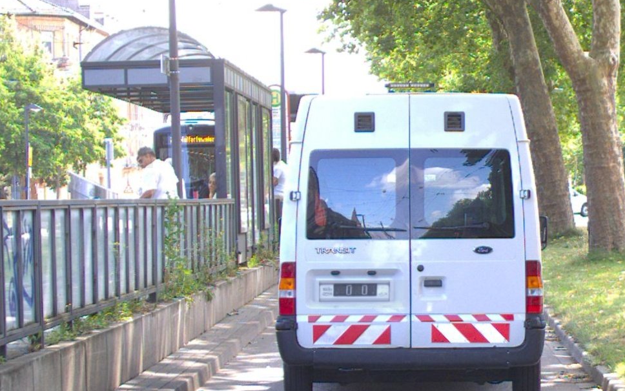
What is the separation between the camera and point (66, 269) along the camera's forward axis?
15.0 metres

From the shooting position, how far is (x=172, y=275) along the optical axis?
66.7 feet

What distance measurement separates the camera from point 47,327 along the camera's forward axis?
1403cm

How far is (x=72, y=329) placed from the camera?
15293 mm

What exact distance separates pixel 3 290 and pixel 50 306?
1.55m

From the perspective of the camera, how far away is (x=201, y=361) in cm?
1919

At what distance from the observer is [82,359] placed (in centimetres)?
1443

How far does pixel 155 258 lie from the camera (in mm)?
19102

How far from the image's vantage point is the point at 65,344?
14625 millimetres

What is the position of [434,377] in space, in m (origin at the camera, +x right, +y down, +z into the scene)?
(0.86, 1.27, 15.57)

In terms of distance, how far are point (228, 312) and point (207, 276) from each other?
170cm

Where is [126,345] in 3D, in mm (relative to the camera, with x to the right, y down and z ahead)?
(-1372, 1100, 16384)

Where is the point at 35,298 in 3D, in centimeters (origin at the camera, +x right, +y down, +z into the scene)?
(-170, 63, 1370)

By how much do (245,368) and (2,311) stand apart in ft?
24.5

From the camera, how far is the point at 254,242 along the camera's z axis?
28.2m
